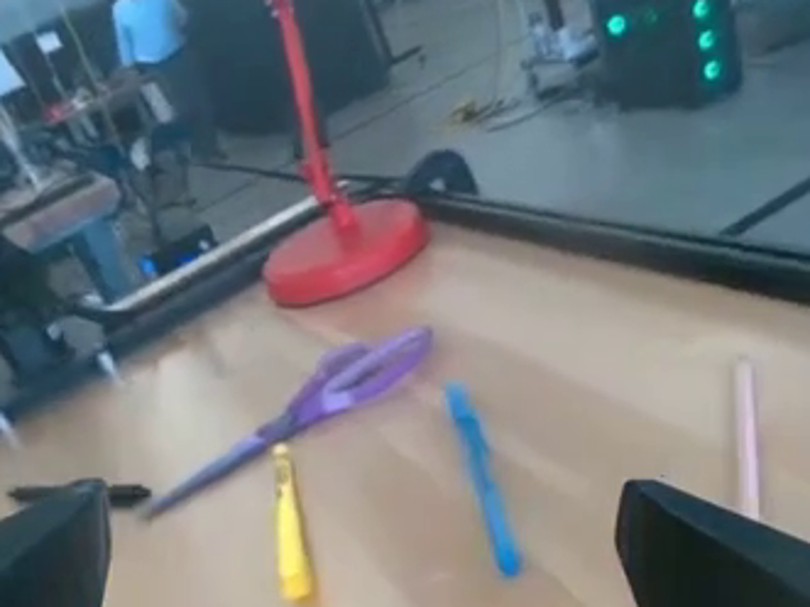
| forward reach from fingertips to the blue pen located at column 500, row 534 | 19 cm |
| left-right and up-down from the gripper axis to the blue pen located at column 500, row 534 | Right: 7 cm; down: 12 cm |
| left-right and up-down from the gripper axis to the clip pen located at column 294, row 571 | Left: 2 cm; down: 14 cm |
| remaining stroke from the gripper tips to the clip pen located at column 294, row 571 | 20 cm |
| the scissors z-depth | 50 cm |
